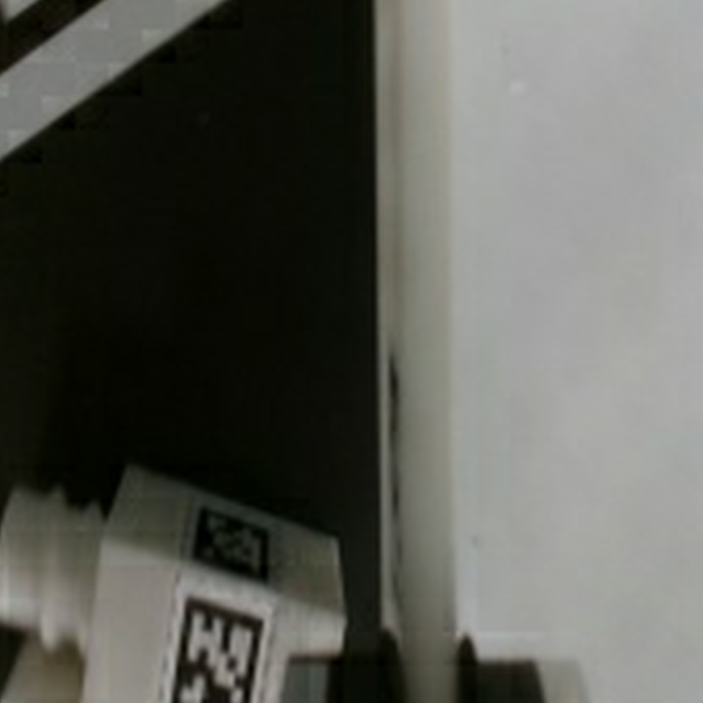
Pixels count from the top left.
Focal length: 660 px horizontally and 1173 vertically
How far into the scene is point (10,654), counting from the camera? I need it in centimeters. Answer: 19.6 cm
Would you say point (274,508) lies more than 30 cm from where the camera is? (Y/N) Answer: N
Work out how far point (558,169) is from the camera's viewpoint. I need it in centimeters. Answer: 14.0 cm
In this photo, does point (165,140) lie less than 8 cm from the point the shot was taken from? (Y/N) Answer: N
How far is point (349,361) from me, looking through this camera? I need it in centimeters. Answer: 19.5 cm
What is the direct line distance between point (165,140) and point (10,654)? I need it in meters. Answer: 0.096 m
